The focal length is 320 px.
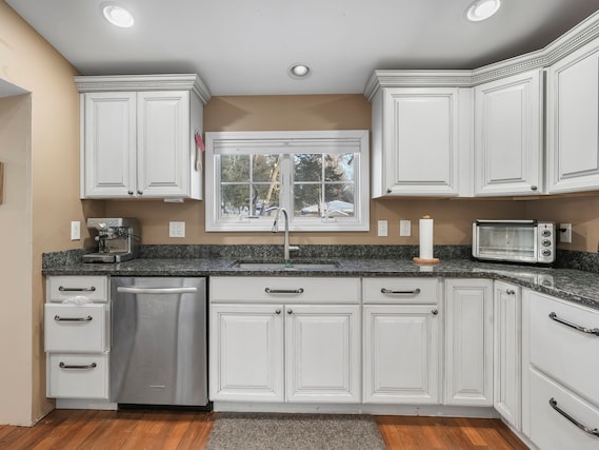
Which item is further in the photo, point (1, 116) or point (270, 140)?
point (270, 140)

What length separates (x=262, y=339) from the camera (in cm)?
189

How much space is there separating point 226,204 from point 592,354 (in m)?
2.27

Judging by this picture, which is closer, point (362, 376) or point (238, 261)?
point (362, 376)

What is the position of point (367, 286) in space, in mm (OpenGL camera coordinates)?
(402, -363, -1905)

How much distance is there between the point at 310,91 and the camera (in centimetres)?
247

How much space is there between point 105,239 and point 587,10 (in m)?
3.23

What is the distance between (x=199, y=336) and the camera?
6.18ft

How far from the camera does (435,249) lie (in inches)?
97.2

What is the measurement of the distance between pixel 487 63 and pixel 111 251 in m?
2.93

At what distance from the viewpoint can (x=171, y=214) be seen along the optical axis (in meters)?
2.50

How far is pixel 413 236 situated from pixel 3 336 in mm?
2747

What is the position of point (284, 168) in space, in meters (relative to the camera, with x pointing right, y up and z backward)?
(-0.12, 0.46, -2.57)

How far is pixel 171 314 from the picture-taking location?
1.88 m

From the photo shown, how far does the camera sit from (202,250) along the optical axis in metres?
2.48

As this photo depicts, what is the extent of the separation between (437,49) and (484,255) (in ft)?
4.58

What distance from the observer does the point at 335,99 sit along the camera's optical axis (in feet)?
8.28

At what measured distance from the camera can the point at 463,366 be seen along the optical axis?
6.21 ft

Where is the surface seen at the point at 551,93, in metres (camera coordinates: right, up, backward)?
(1.44, 0.76, -1.88)

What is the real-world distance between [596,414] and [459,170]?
1.43 metres

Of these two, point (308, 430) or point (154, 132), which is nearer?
point (308, 430)
